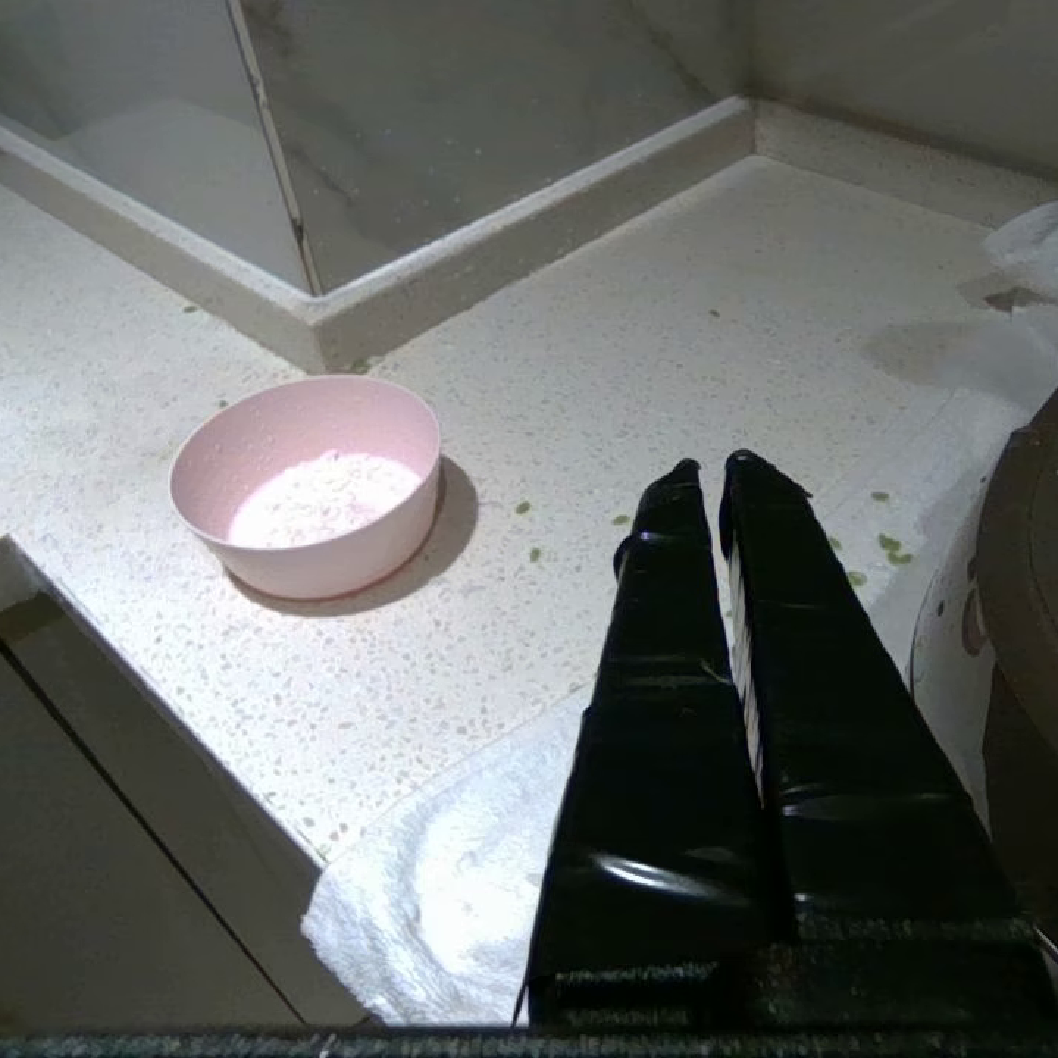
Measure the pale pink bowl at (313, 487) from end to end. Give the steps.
Physical size ≈ 12.2 cm
Opposite edges: (171, 487), (438, 487)
Size in pixels = 438 − 171 = 267 px
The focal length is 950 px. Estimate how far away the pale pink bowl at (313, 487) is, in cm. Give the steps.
Distance = focal length × physical size / size in pixels = 950 × 12.2 / 267 = 43.4 cm
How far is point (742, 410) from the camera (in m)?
0.515
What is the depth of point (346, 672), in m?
0.396
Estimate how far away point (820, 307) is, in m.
0.589
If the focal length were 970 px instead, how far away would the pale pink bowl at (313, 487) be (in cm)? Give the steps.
Distance = focal length × physical size / size in pixels = 970 × 12.2 / 267 = 44.3 cm
